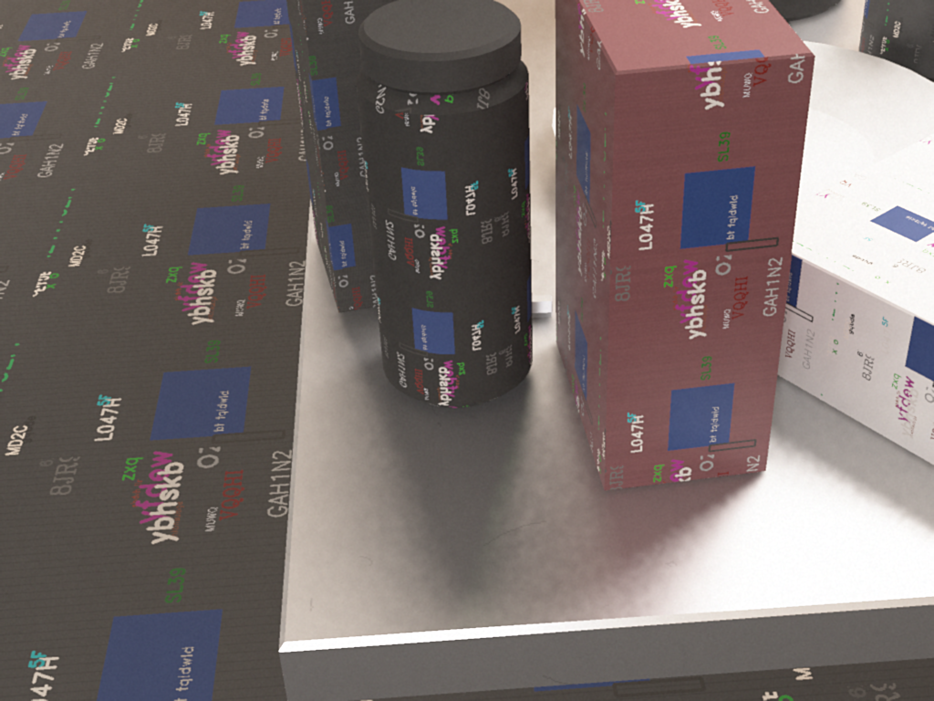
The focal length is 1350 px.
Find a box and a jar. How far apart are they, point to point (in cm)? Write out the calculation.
Box: at (676, 227), depth ≈ 42.4 cm
Jar: at (449, 196), depth ≈ 46.6 cm
Offset in the image plane ≈ 7.3 cm
Depth offset = 46.6 - 42.4 = 4.2 cm
Distance = √(offset in the image plane² + depth offset²) = √(7.3² + 4.2²) = 8.4 cm
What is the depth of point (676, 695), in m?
1.18
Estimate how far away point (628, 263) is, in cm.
42.9
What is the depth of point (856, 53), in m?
0.73
